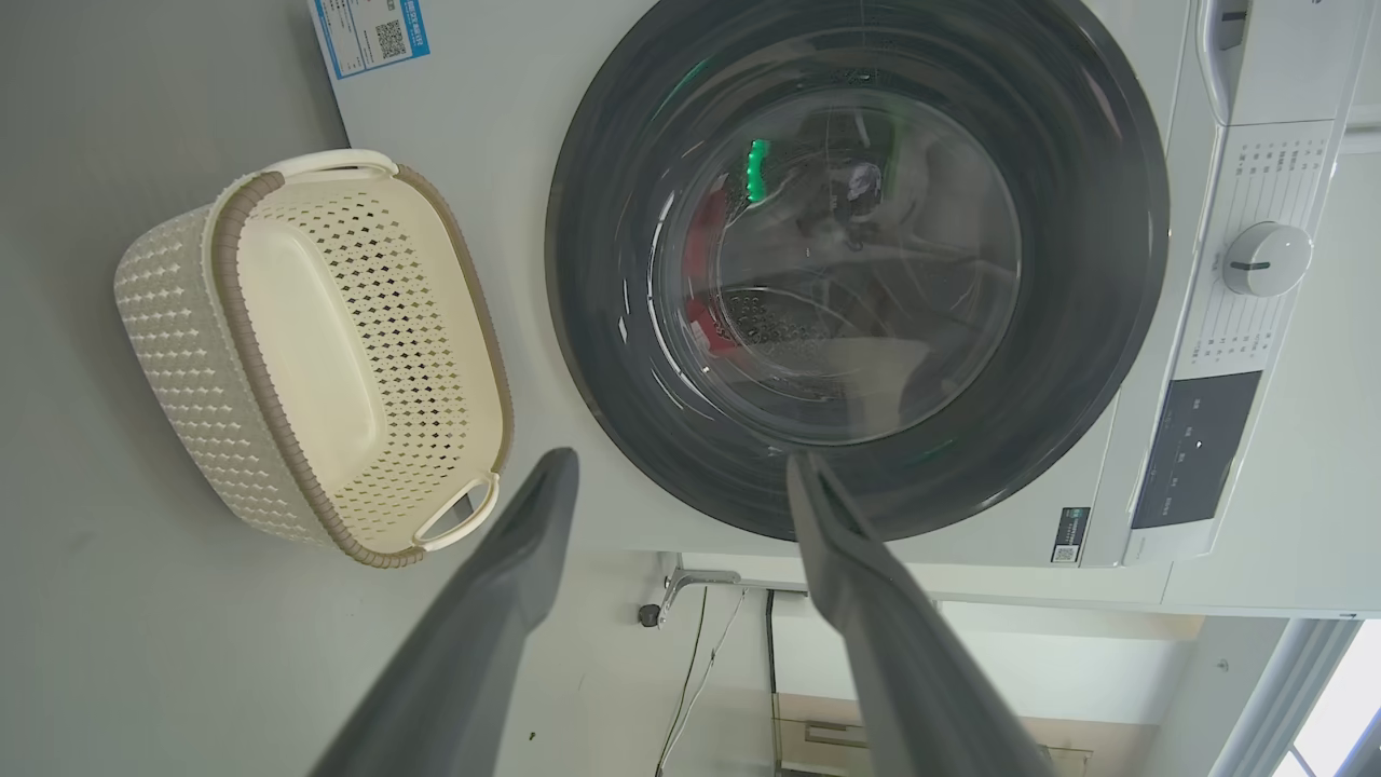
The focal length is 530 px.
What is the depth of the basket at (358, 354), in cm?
39.8
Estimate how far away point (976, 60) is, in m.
0.371
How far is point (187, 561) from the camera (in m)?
0.366
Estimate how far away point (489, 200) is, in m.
0.493
